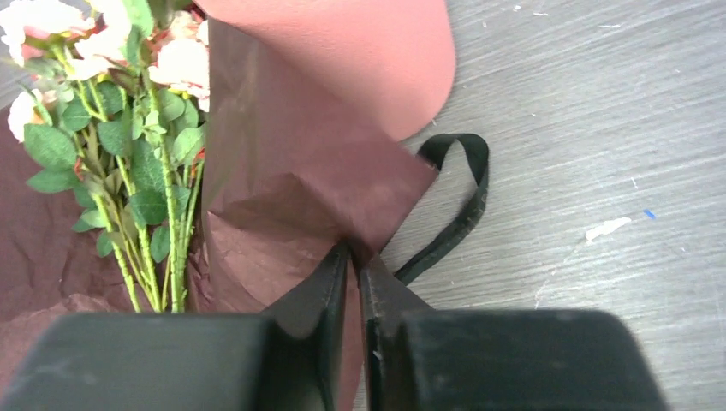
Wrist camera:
- aim check on the salmon-pink vase, tolerance 2 centimetres
- No
- Please find the distance between the peach rose seen at 36,19 and the gripper's fingertips. A rough figure will do. Reply in plain English.
- Distance from the fingertips to the peach rose seen at 36,19: 37 centimetres.
- How far does the camera sit from the salmon-pink vase? A rough figure will do. Answer in a sentence.
- The salmon-pink vase appears at a camera distance of 18 centimetres.
